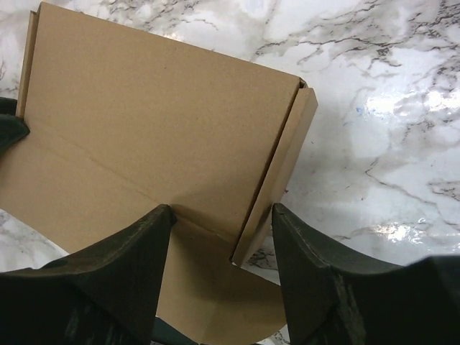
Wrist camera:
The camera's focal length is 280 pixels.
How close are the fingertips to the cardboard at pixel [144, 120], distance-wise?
around 0.063 m
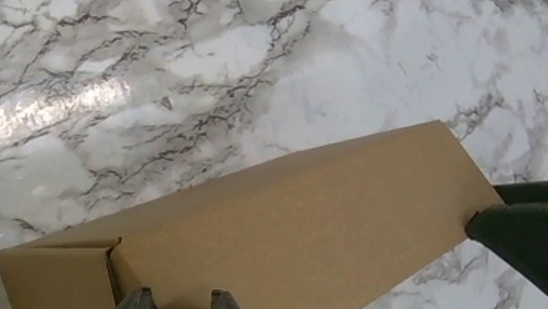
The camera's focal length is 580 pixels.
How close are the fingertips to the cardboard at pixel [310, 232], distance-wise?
around 0.057 m
